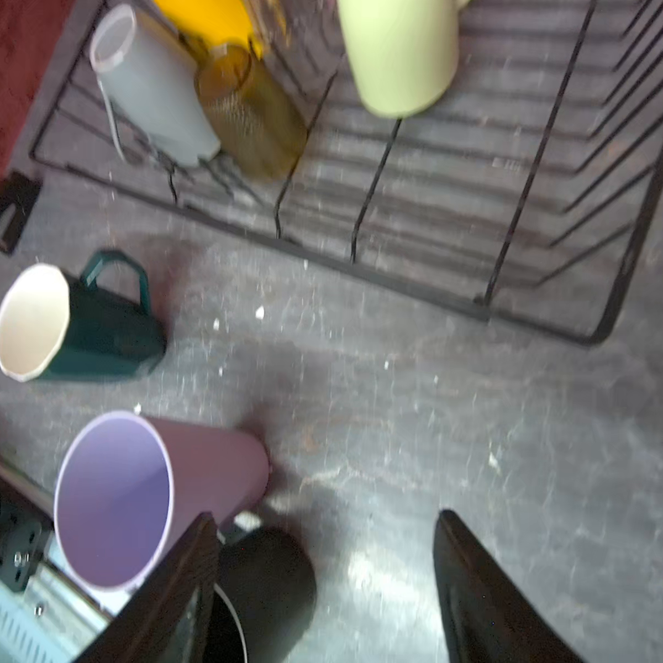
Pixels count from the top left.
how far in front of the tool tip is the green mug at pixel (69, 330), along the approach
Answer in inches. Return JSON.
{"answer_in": 7.0}
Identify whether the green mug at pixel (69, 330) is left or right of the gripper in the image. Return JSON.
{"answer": "left"}
